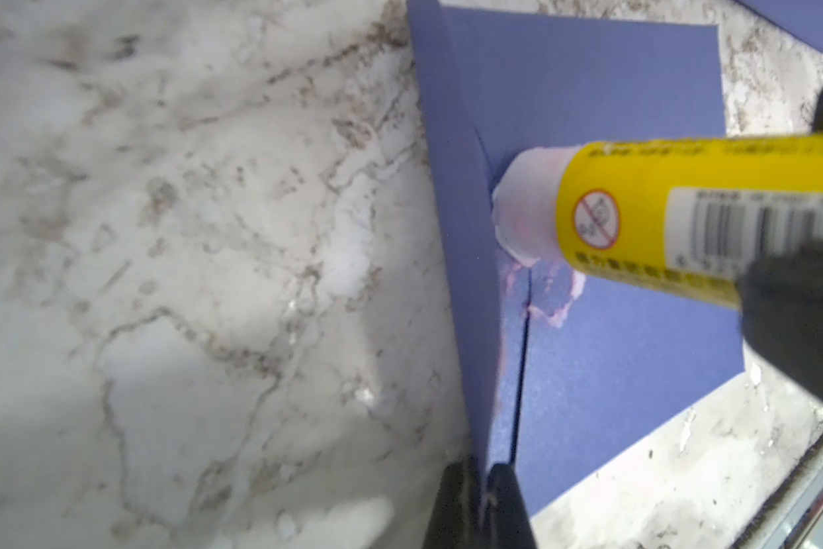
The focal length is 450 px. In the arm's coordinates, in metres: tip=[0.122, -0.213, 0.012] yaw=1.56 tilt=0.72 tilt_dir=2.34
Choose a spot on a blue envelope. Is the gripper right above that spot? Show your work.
Blue envelope: pixel (583, 99)
Spot straight below the gripper: (462, 475)
Offset right in the image ≈ 0.031 m
Offset up in the image ≈ 0.081 m
Image right, in the arm's axes = (cos(yaw), sin(yaw)) = (cos(1.56), sin(1.56)) = (0.011, 1.000)
Image up, in the arm's axes = (-sin(yaw), cos(yaw)) = (-1.000, 0.011)
Move = offset right × image right + offset up × image up = 0.031 × (0.011, 1.000) + 0.081 × (-1.000, 0.011) = (-0.081, 0.032) m
Goal = tip + move = (0.122, -0.213) + (-0.081, 0.032) = (0.041, -0.181) m
Distance to move = √((-0.081)² + 0.032²) = 0.087 m
Lined up (within 0.02 m)? 0.087 ≥ 0.02, so no
